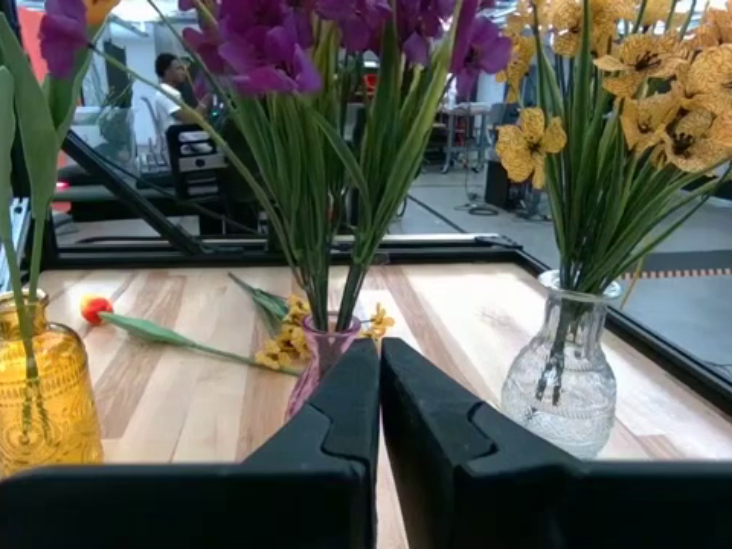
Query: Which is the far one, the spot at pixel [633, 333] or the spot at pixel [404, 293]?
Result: spot at pixel [404, 293]
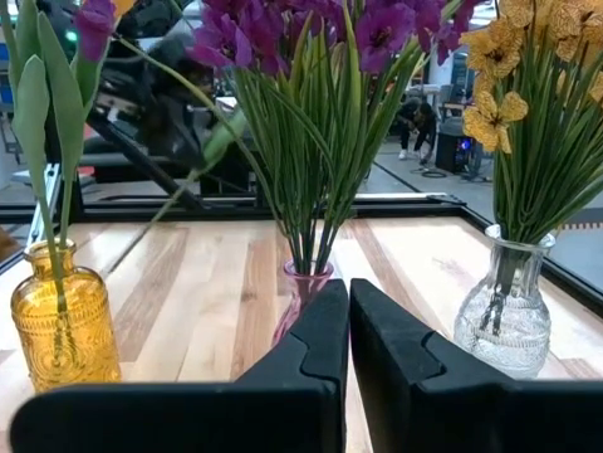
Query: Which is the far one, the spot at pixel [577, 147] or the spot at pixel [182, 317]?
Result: spot at pixel [182, 317]
